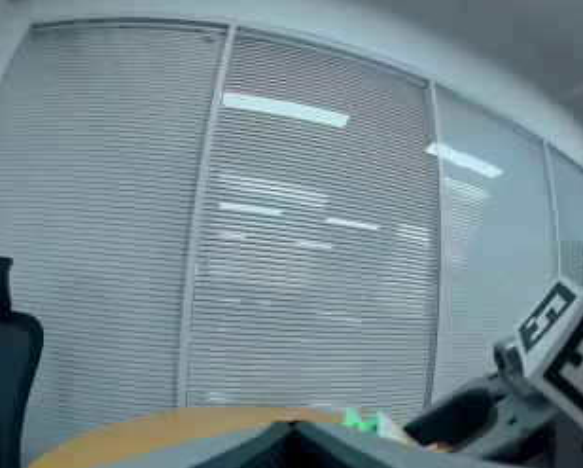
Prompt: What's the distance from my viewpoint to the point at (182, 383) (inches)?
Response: 35.9

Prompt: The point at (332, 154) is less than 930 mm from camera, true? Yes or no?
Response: No.

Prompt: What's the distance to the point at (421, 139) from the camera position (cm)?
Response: 140.3

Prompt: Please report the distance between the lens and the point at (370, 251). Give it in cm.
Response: 120.3

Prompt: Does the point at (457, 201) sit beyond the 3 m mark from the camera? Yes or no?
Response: No.

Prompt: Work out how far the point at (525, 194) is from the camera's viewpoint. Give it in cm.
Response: 154.4

